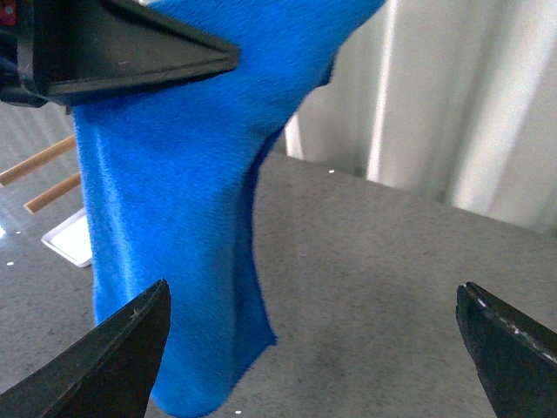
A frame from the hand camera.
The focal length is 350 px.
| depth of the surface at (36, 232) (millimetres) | 538 |
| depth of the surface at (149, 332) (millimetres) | 87 |
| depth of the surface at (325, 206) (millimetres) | 518 |
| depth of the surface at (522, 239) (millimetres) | 434 |
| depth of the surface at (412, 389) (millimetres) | 321 |
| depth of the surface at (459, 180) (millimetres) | 506 |
